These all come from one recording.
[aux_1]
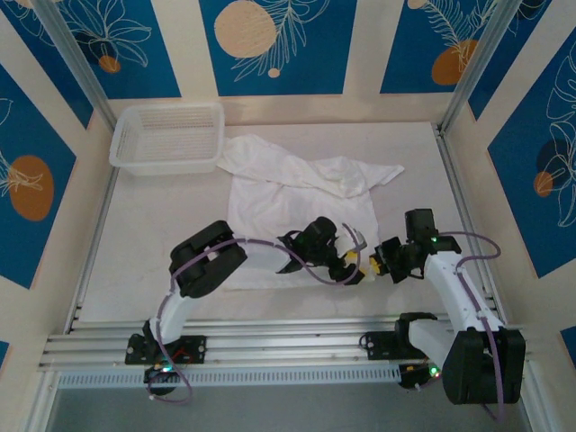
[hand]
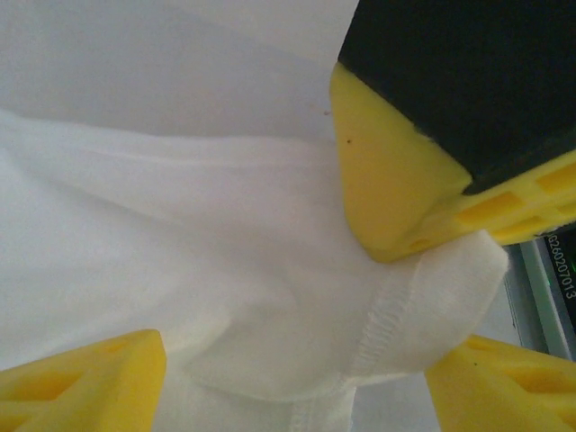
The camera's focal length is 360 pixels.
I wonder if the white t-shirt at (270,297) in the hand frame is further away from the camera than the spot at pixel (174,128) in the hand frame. No.
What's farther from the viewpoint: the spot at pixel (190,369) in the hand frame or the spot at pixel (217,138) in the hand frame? The spot at pixel (217,138) in the hand frame.
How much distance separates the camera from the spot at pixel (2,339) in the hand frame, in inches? About 4.2 in.
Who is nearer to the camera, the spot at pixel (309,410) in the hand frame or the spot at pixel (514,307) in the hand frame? The spot at pixel (309,410) in the hand frame.
